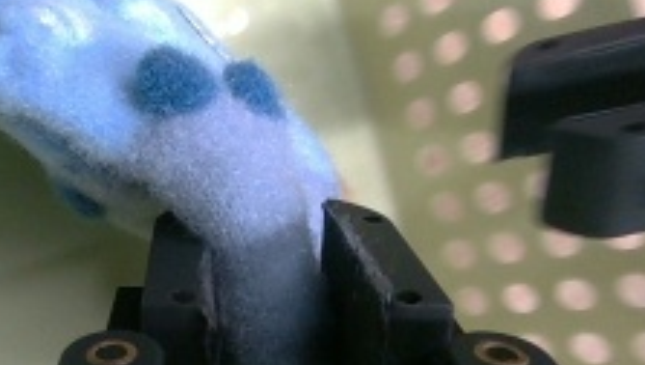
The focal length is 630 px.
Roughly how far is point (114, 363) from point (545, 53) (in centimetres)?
10.9

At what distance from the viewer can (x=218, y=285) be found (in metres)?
0.079

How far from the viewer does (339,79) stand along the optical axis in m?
0.213

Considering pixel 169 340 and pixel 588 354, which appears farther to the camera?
pixel 588 354

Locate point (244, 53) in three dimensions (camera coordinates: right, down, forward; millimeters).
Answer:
(-24, -39, 189)

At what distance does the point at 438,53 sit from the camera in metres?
0.196

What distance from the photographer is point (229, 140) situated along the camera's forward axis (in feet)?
0.268

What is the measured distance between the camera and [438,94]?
19.9 centimetres

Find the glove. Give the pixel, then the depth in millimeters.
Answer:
(79, 85), 79 millimeters

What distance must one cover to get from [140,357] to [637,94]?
0.399 ft

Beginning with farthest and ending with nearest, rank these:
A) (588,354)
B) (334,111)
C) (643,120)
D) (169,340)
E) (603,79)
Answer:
(334,111) → (588,354) → (603,79) → (643,120) → (169,340)

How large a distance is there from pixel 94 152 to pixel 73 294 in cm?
7.7

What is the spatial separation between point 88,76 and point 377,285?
0.045 meters

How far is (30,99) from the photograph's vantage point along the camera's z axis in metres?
0.077

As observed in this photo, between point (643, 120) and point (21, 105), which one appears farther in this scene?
point (643, 120)

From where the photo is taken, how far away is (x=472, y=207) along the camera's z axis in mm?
197

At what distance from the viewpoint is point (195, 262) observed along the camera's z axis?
0.238 ft

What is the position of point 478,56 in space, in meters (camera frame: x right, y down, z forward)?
(0.043, -0.035, 0.188)
